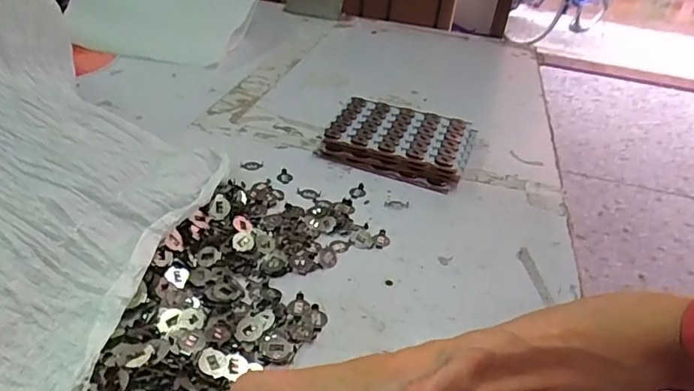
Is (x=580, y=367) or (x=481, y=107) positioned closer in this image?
(x=580, y=367)

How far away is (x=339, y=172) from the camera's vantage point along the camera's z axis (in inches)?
20.52

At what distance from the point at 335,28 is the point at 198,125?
45.4 centimetres

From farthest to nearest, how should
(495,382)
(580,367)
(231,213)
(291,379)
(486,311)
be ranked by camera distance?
(231,213) > (486,311) > (580,367) > (495,382) > (291,379)

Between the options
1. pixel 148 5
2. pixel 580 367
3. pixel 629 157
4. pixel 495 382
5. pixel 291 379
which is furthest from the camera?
pixel 629 157

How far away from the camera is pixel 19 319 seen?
0.924 ft

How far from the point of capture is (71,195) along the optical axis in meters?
0.334

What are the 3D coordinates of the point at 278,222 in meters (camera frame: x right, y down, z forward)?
(-0.059, 0.023, 0.430)

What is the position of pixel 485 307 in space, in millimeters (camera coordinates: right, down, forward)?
(104, 83, 377)

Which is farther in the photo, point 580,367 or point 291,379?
point 580,367

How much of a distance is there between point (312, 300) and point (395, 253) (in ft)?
0.287

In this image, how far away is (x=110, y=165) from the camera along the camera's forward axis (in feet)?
1.204

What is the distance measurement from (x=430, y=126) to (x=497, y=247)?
0.576ft

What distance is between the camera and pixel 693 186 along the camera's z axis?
2.250 metres

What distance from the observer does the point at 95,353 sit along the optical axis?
0.272 meters

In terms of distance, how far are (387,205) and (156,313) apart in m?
0.228

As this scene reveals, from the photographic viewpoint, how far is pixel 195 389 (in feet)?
0.966

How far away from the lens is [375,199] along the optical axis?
481 mm

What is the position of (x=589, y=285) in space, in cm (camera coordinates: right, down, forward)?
(78.9, 29.1, 163.5)

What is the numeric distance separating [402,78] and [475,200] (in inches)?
24.11

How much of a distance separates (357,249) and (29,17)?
0.308 m

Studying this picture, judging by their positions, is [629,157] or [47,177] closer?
[47,177]

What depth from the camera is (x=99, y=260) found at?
0.324m
